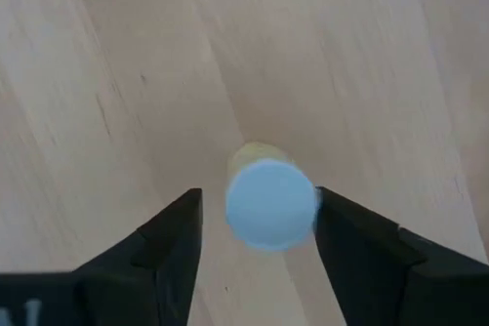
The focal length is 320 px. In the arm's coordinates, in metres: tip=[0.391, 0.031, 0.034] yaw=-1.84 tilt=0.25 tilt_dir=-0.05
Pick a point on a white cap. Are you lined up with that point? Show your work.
White cap: at (271, 195)
Going straight down, the gripper lands at: (259, 198)
Gap right in the image ≈ 0.002 m
Gap up in the image ≈ 0.007 m
Image right, in the arm's axes = (cos(yaw), sin(yaw)) = (cos(-1.84), sin(-1.84)) = (-0.266, -0.964)
Image up, in the arm's axes = (-sin(yaw), cos(yaw)) = (0.964, -0.266)
Move = gap right · image right + gap up · image up = 0.002 · (-0.266, -0.964) + 0.007 · (0.964, -0.266) = (0.006, -0.004) m
Target = tip + move = (0.391, 0.031) + (0.006, -0.004) = (0.397, 0.027) m
Distance to move = √(0.006² + (-0.004)²) = 0.007 m
Lined up (within 0.02 m)? 0.007 < 0.02, so yes
